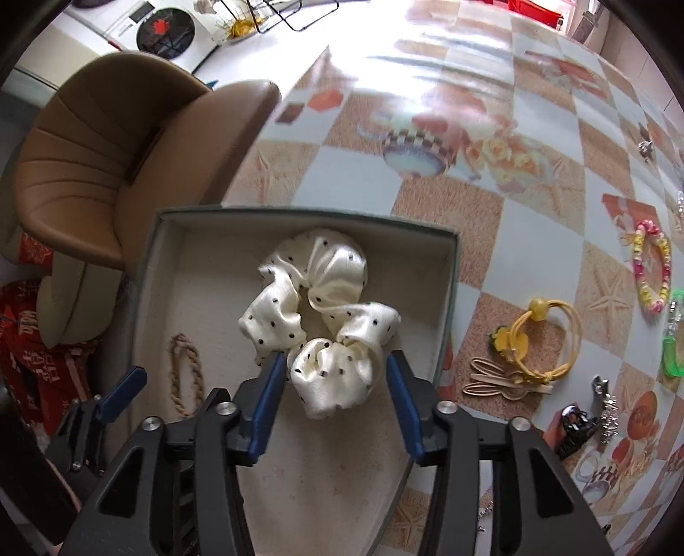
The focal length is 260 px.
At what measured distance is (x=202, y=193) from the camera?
372mm

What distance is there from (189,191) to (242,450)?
0.443m

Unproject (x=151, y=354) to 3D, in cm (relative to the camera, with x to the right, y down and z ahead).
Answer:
(-15.3, 5.1, 17.6)

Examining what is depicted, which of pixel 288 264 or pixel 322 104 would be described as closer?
pixel 288 264

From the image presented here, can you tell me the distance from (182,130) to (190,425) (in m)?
0.600

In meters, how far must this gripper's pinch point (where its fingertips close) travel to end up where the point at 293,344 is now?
0.026

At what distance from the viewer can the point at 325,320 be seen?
0.126 metres

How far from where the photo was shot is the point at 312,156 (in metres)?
0.173

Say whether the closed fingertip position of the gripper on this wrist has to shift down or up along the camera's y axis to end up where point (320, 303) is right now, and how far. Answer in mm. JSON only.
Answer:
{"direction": "up", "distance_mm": 31}

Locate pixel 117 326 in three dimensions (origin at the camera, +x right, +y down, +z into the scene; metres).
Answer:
(-1.170, 0.182, 1.052)

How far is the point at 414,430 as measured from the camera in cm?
7.0

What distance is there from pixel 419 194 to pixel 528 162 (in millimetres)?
88

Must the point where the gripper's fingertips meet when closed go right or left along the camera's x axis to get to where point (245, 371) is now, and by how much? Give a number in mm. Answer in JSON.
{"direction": "left", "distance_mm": 59}

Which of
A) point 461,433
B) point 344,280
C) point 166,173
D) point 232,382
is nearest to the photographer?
point 461,433

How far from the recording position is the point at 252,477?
0.490 feet

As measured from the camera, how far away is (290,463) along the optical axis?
144 millimetres

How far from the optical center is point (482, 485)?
11.4 cm

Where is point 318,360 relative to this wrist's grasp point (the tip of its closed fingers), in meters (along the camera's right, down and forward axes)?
(-0.008, -0.007, -0.018)

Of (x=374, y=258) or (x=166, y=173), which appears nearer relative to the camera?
(x=374, y=258)

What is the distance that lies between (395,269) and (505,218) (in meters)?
0.079

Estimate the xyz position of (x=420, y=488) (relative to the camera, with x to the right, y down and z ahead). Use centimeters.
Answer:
(5.3, 12.2, 12.4)

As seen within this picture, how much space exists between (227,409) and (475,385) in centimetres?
12.5

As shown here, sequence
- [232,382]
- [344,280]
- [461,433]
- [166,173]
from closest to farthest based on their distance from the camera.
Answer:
[461,433], [344,280], [232,382], [166,173]

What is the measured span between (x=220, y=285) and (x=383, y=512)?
0.191 meters

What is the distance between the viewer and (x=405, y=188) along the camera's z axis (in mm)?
151

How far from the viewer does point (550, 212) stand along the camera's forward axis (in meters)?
0.122

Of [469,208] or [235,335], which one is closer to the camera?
[469,208]
